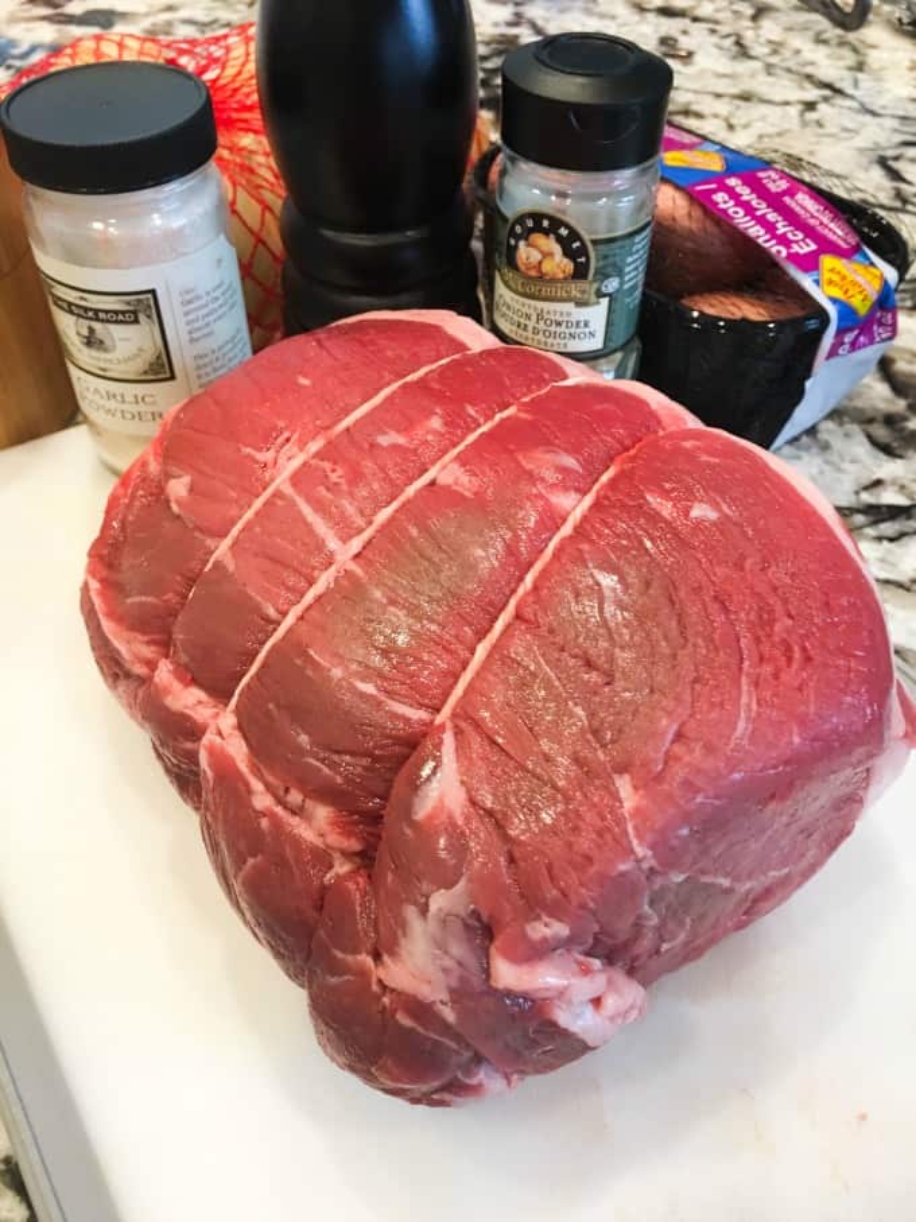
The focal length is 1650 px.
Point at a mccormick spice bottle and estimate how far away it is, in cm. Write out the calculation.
Pixel: (577, 196)
Edge pixels: (569, 355), (587, 34)
Span in the image = √((587 - 569)² + (355 - 34)²) = 322 px
True span ≈ 9.2 cm
Distance from the camera = focal length · true span / span in the image = 1650 · 9.2 / 322 = 47.1 cm
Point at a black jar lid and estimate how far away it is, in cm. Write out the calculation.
Pixel: (585, 103)
Edge pixels: (503, 100), (667, 105)
Span in the image = √((667 - 503)² + (105 - 100)²) = 164 px
True span ≈ 4.6 cm
Distance from the camera = focal length · true span / span in the image = 1650 · 4.6 / 164 = 46.3 cm
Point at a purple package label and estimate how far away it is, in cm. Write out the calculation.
Pixel: (791, 236)
Edge pixels: (670, 125), (896, 330)
Span in the image = √((896 - 670)² + (330 - 125)²) = 305 px
True span ≈ 9.5 cm
Distance from the camera = focal length · true span / span in the image = 1650 · 9.5 / 305 = 51.4 cm
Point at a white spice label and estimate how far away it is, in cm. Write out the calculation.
Pixel: (146, 333)
Edge pixels: (68, 360), (243, 301)
Span in the image = √((243 - 68)² + (360 - 301)²) = 185 px
True span ≈ 5.5 cm
Distance from the camera = focal length · true span / span in the image = 1650 · 5.5 / 185 = 49.1 cm
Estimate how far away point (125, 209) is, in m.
0.46
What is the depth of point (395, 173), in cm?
49.4
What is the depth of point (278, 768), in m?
0.39
